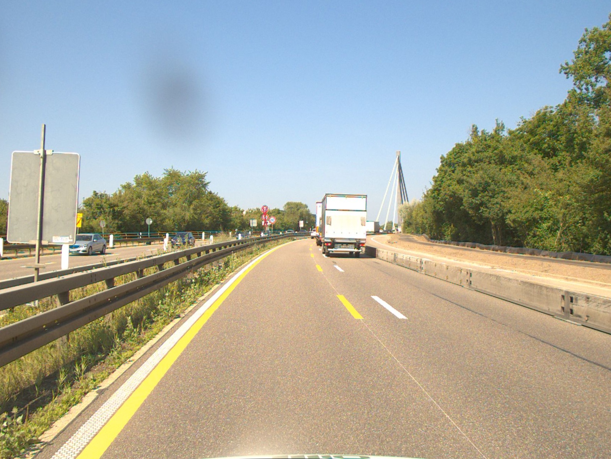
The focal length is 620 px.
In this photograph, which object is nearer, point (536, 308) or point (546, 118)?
point (536, 308)

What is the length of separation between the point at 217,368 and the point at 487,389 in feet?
9.26

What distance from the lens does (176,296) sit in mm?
11572

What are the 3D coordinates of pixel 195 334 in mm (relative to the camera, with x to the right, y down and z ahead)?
(-1578, 1426, 8812)

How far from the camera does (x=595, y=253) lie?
104 ft

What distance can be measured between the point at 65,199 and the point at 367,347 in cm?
637

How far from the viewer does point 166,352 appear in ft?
24.8

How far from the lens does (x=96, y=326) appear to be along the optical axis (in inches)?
314

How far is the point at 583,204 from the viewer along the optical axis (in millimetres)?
36439

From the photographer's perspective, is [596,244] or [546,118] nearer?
[596,244]

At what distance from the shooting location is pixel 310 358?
7.31 m

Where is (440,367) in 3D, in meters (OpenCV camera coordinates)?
(1.50, 1.46, 6.93)

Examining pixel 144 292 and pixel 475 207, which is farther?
pixel 475 207

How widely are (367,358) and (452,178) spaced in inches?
1947

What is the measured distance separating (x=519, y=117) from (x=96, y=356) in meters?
60.5

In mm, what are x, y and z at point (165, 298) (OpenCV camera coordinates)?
(-2601, 1215, 11396)

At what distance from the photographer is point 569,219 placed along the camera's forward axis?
36.7 metres

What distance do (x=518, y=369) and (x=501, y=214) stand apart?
40275 millimetres

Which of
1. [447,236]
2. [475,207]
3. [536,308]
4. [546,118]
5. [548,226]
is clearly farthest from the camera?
[447,236]

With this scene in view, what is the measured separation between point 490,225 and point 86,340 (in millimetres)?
49505

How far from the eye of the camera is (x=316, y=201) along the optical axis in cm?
5718

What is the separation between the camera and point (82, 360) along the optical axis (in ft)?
22.4

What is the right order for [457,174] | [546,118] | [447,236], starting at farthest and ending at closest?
[447,236] → [546,118] → [457,174]
